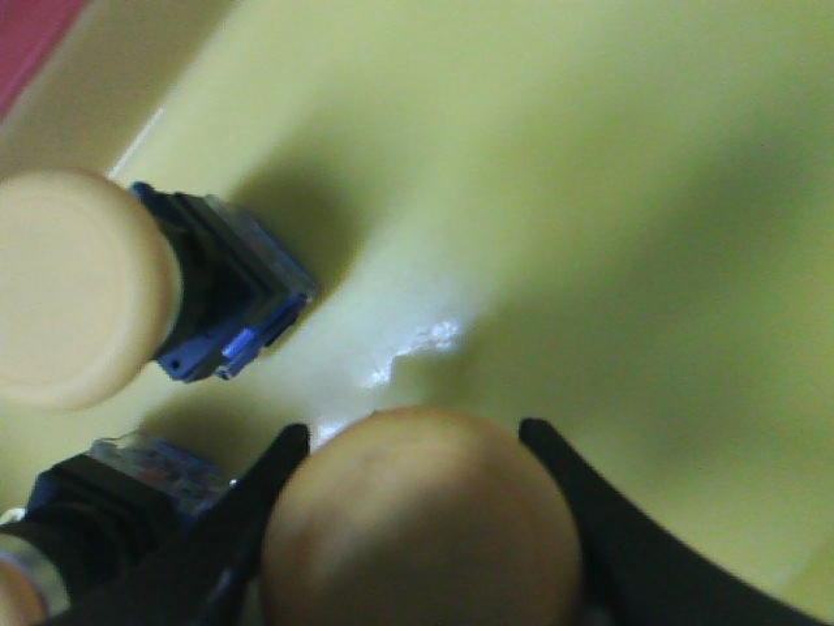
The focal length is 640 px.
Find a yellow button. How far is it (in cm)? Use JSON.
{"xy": [91, 281], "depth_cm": 9.7}
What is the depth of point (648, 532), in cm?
7.8
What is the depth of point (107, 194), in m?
0.099
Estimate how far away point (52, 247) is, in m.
0.098
